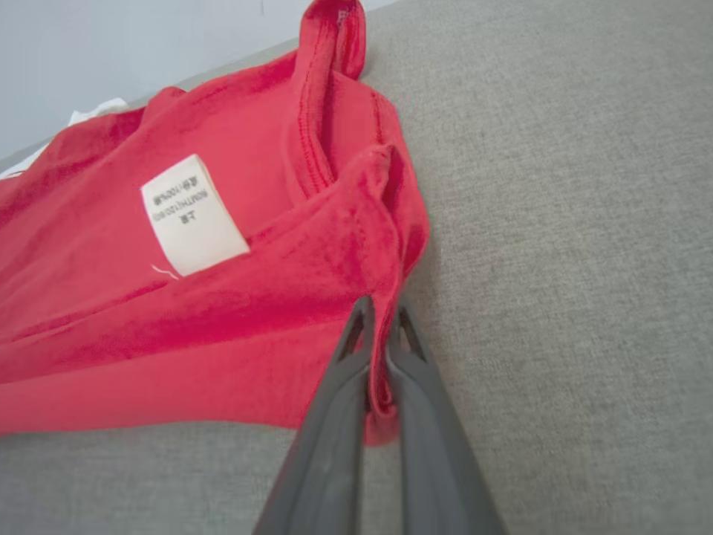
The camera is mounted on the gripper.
How far does the point at (x=282, y=83) sit from the point at (x=308, y=319), in inches?
=> 6.9
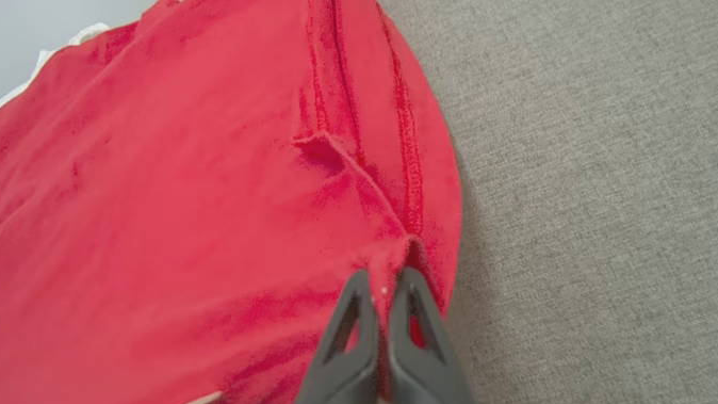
How far does the point at (x=259, y=161) sit from the point at (x=229, y=60), in inches?
=> 3.5
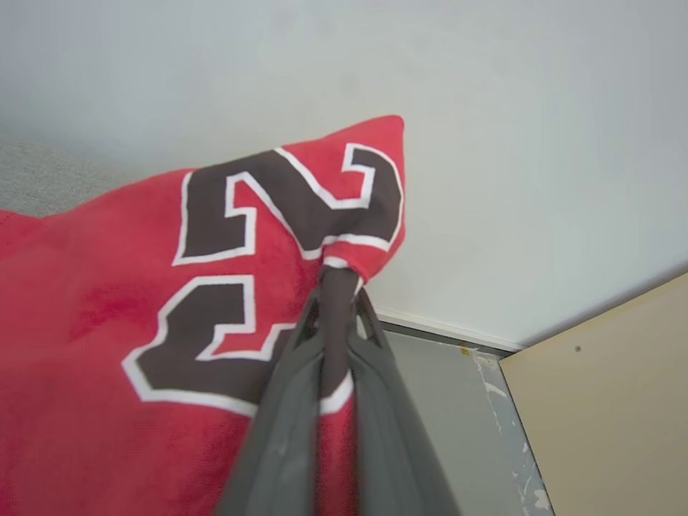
How far does the point at (x=557, y=283) sit from the point at (x=178, y=144), in inches?
=> 26.1
